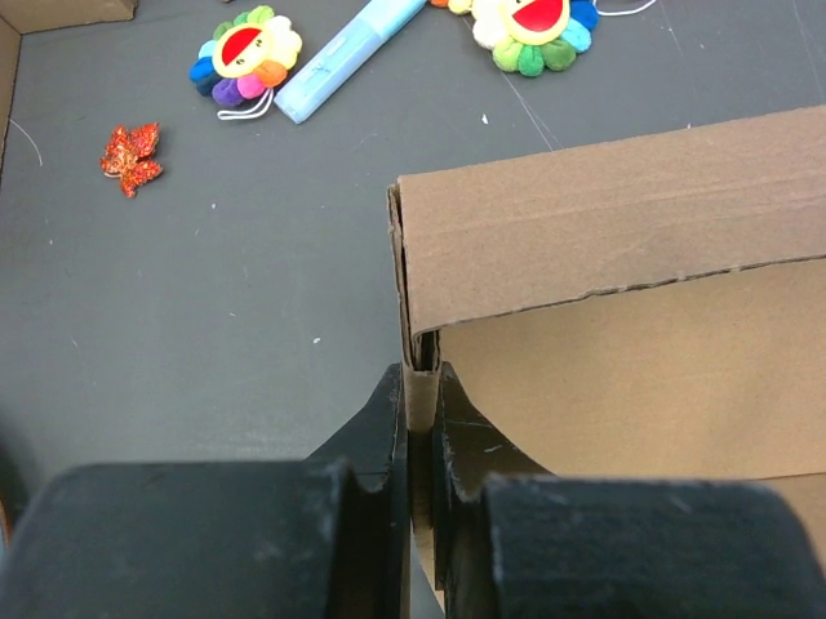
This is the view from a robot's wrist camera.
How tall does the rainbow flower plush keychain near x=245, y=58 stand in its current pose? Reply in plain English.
The rainbow flower plush keychain near x=245, y=58 rises 20 millimetres from the table.
